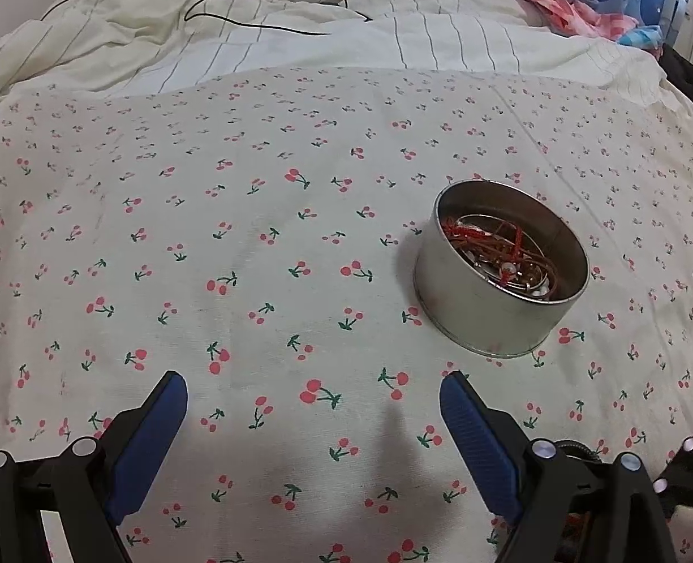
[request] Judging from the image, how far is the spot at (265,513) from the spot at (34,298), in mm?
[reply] 214 mm.
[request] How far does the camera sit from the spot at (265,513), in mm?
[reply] 121 mm.
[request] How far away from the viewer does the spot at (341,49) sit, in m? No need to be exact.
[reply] 0.42 m.
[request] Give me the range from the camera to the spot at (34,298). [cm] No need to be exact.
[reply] 17 cm.
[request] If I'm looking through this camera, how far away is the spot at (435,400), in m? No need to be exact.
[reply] 0.16 m.
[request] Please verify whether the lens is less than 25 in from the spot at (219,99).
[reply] Yes.
